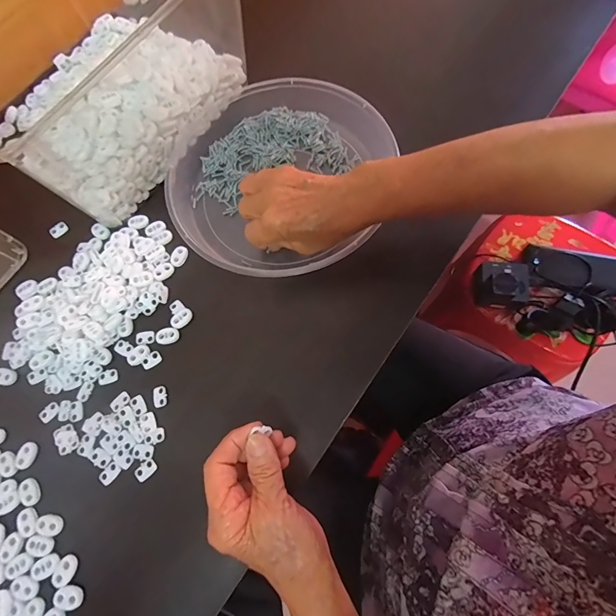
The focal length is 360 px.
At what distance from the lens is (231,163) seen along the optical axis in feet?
1.360

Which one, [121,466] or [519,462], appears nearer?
[519,462]

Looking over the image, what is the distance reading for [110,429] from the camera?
1.073 ft

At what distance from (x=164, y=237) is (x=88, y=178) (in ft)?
0.306

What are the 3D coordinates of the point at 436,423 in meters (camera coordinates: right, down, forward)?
(0.154, 0.139, 0.431)

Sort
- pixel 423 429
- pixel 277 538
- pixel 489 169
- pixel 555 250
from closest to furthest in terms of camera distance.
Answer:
pixel 277 538 < pixel 489 169 < pixel 423 429 < pixel 555 250

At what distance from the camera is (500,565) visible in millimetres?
236

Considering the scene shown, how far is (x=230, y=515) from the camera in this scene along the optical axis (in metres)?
0.237

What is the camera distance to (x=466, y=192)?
0.891ft

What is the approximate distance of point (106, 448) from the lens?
32.4cm

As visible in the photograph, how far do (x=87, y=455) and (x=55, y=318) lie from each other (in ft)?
0.448

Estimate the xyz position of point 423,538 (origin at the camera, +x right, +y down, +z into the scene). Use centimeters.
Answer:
(9.8, 19.7, 30.8)

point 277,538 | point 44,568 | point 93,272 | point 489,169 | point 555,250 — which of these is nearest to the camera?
point 277,538

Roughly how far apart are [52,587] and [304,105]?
52.0 cm

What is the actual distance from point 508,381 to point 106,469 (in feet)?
1.483

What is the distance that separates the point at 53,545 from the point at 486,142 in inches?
18.53

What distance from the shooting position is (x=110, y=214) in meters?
0.384

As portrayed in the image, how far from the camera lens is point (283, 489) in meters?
0.253

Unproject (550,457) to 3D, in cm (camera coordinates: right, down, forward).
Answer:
(15.8, 9.8, 23.5)

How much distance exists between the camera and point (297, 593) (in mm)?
237

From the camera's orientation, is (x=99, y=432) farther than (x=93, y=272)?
No

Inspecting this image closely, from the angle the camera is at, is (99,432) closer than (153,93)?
Yes

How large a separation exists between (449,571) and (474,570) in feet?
0.066
